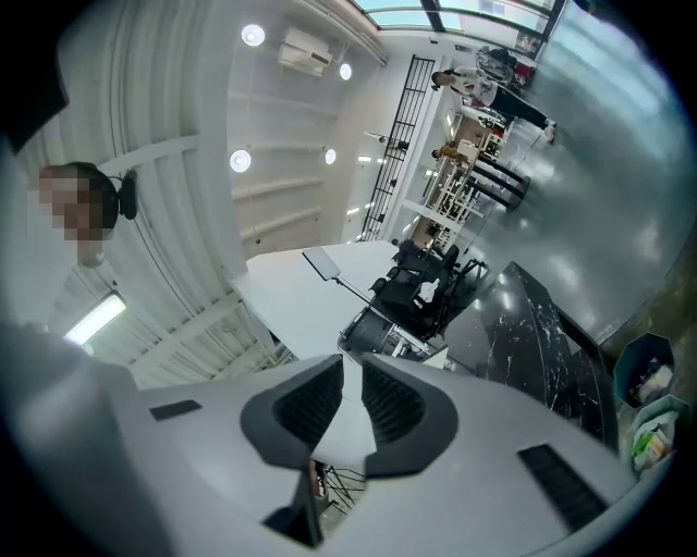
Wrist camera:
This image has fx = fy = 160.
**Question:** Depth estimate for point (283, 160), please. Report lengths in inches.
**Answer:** Roughly 189.4 in

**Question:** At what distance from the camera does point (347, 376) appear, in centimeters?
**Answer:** Roughly 157.8 cm

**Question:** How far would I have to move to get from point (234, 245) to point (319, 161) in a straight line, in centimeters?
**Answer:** Roughly 615.2 cm

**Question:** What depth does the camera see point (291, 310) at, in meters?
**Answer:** Roughly 1.917 m

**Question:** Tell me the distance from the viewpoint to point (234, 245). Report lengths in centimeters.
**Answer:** Roughly 166.9 cm

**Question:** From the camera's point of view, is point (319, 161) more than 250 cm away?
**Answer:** Yes

